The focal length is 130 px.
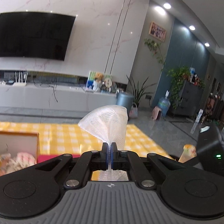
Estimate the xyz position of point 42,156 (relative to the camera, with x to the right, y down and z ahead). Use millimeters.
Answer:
(-160, 102, 252)

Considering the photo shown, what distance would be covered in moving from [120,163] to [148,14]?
2509mm

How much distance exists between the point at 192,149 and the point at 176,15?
9.402 feet

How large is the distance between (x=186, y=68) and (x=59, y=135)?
113.28 inches

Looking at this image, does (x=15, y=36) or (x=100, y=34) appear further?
(x=100, y=34)

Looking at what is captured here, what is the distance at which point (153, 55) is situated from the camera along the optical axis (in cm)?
213.2

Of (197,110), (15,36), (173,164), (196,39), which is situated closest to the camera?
(173,164)

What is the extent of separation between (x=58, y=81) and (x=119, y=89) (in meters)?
0.974

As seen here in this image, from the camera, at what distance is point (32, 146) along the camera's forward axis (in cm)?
32.9

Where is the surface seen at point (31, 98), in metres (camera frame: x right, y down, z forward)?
(-1.012, -0.175, 1.384)

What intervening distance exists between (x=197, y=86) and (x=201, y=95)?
448mm

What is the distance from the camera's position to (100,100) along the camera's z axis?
1813 millimetres

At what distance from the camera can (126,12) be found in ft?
5.248

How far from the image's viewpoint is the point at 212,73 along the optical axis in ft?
10.729

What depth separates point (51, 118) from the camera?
54.34 inches

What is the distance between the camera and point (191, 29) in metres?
2.165

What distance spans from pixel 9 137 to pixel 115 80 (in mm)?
1891

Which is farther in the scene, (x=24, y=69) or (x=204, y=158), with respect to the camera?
(x=24, y=69)

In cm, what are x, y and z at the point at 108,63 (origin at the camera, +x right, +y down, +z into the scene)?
(-4.8, -75.1, 187.7)

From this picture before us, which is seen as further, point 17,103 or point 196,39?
point 196,39

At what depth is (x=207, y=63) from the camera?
2.930 metres

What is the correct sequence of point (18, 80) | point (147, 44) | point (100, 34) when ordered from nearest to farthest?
point (18, 80) → point (100, 34) → point (147, 44)

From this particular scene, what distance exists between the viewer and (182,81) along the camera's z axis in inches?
93.09
